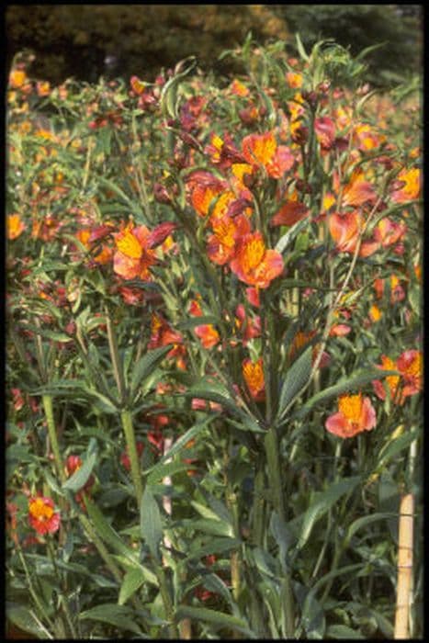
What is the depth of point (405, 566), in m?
1.764
